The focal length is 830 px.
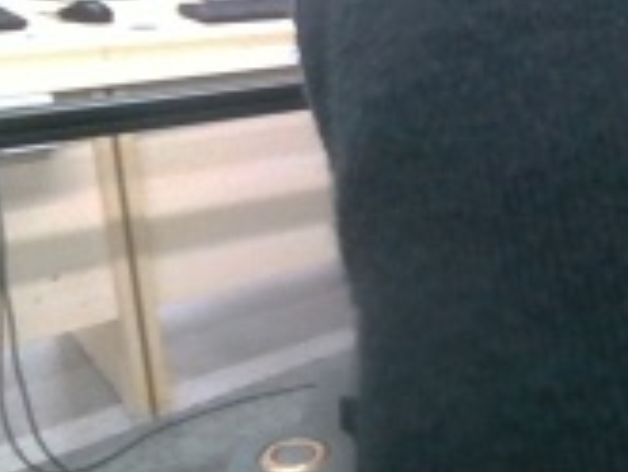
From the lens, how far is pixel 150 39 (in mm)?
1437

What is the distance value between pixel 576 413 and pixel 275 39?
4.889 feet

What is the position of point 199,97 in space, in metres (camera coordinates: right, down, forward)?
(-0.137, -0.174, 1.097)

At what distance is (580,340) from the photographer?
57 mm

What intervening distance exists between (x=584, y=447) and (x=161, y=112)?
104.9 centimetres

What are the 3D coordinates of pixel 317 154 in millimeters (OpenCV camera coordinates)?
(15, -165, 1711)

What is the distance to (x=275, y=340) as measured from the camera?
1.997 metres

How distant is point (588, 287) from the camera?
0.187 feet

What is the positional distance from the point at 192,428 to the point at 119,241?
408 millimetres

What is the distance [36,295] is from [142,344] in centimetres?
23.1

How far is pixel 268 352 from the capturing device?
1951mm

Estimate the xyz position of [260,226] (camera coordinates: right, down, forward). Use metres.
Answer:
(-0.097, -0.018, 1.699)

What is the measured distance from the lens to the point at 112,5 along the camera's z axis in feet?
5.550

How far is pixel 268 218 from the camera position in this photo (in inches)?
67.05

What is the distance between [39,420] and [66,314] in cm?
31.8

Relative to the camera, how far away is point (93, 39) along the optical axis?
142.9 centimetres

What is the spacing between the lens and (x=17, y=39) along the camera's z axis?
55.56 inches
